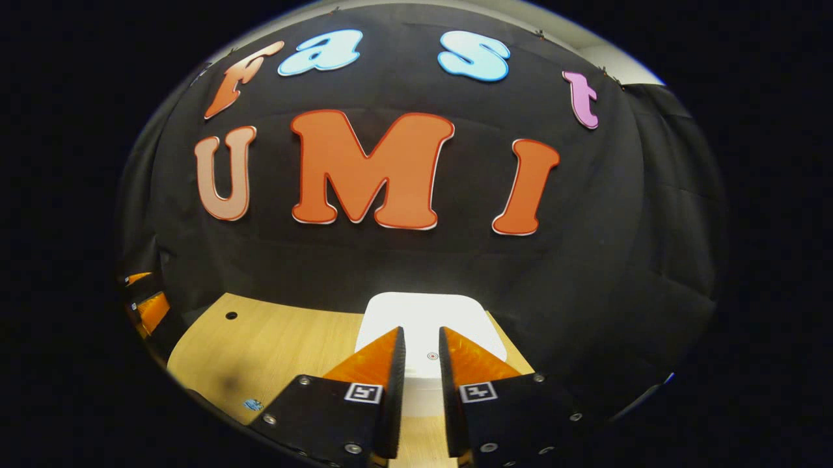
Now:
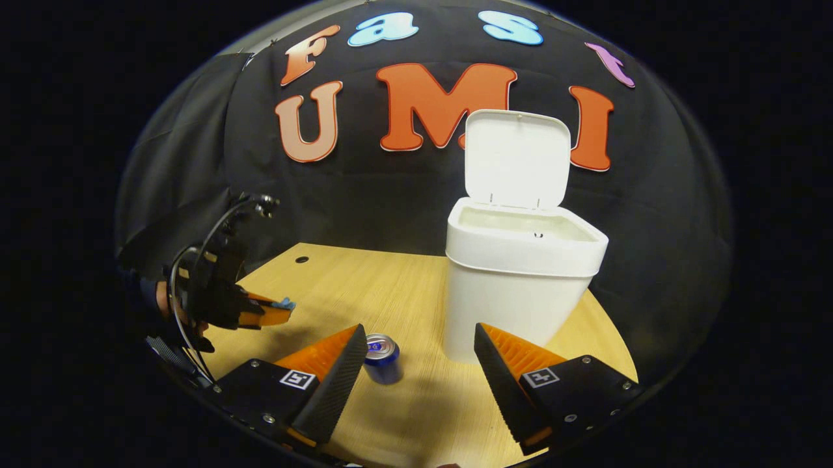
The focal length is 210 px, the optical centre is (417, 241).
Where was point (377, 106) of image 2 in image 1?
[290, 165]
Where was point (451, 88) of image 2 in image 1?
[372, 149]
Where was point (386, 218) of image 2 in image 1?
[303, 283]
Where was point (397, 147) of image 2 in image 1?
[310, 219]
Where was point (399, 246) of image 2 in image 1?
[319, 306]
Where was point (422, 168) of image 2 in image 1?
[337, 241]
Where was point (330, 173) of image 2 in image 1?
[245, 235]
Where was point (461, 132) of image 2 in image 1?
[379, 205]
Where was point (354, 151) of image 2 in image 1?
[267, 215]
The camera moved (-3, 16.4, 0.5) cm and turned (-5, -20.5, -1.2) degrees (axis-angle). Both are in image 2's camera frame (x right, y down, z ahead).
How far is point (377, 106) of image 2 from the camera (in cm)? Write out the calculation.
Same point in image 1: (290, 165)
Lens distortion: too large to triangulate
Estimated depth ≈ 42.3 cm
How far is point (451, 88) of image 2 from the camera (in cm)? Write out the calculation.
Same point in image 1: (372, 149)
Lens distortion: too large to triangulate
Estimated depth ≈ 36.0 cm
